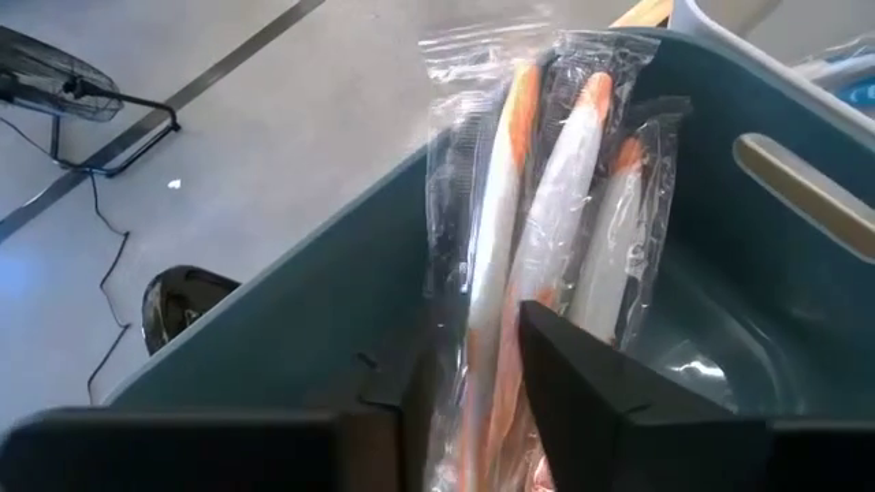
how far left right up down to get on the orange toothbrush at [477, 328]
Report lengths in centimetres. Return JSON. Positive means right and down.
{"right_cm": 0.0, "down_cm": 0.5}

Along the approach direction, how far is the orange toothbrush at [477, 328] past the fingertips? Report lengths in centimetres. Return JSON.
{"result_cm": 0.7}

